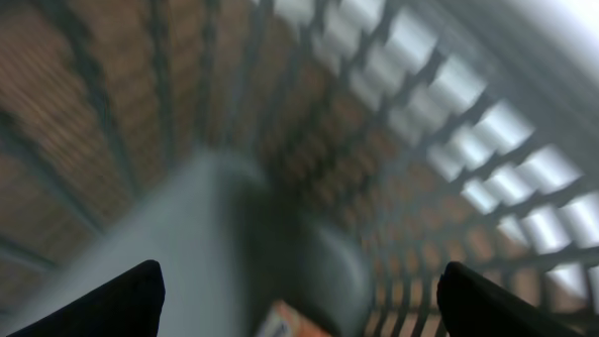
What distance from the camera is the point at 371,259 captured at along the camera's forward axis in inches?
13.09

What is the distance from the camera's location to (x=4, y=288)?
0.189m

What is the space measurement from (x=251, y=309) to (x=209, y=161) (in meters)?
0.144

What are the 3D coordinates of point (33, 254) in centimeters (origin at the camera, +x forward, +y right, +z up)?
(19.1, -15.6, -5.1)

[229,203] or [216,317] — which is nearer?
[216,317]

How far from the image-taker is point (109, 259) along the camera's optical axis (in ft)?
0.882

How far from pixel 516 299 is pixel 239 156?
0.289m

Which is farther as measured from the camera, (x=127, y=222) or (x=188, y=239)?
(x=188, y=239)

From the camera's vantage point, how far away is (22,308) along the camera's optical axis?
0.216 metres

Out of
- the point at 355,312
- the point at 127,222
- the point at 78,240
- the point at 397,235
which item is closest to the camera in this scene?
the point at 78,240

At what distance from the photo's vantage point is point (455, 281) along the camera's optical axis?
0.086 m

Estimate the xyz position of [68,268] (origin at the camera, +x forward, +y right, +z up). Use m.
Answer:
(0.233, -0.165, -0.072)

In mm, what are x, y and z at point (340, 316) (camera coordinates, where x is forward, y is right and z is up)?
(323, 41, -145)

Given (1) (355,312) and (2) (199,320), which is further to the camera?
(1) (355,312)

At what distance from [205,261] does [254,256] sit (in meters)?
0.045

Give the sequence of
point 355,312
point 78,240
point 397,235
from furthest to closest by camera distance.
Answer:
point 355,312 → point 397,235 → point 78,240

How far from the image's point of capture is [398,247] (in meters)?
0.299

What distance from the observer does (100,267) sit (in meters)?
0.265

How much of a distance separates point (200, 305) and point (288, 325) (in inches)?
3.12

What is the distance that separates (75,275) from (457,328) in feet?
0.884

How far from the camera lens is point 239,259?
313 mm

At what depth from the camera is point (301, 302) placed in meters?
0.315

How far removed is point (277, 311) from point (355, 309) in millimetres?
83
